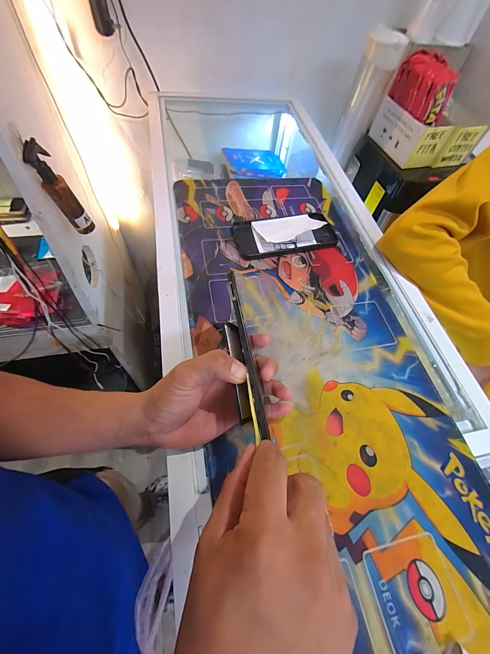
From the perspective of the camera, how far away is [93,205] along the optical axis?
0.754 meters

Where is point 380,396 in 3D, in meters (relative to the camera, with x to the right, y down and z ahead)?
(0.168, 0.086, 0.334)

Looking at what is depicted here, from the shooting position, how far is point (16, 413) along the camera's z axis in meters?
0.262

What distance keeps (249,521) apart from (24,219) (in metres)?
1.018

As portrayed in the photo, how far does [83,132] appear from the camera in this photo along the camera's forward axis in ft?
2.450

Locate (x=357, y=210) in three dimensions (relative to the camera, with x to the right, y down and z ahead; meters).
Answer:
(0.221, -0.229, 0.531)

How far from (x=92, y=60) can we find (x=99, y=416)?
2.711 feet

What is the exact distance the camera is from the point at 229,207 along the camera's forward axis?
48.8 cm

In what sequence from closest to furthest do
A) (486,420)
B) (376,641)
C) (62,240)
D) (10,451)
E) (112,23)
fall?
1. (376,641)
2. (10,451)
3. (486,420)
4. (62,240)
5. (112,23)

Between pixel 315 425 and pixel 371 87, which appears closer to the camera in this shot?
pixel 315 425

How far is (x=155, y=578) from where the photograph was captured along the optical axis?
0.279 metres

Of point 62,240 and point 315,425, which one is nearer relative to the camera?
point 315,425

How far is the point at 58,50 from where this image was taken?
23.51 inches

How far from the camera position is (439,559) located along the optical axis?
0.254 meters

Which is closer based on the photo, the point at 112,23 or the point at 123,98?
the point at 112,23

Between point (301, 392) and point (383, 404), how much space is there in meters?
0.102

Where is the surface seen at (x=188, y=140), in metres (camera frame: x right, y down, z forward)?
(-0.174, -0.577, 0.837)

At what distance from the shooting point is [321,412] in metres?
0.318

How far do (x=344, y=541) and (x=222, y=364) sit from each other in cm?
20.9

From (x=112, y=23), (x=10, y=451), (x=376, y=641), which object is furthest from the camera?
(x=112, y=23)

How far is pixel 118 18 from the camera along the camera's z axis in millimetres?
574

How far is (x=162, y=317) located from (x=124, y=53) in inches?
27.13

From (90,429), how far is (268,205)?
0.451 metres
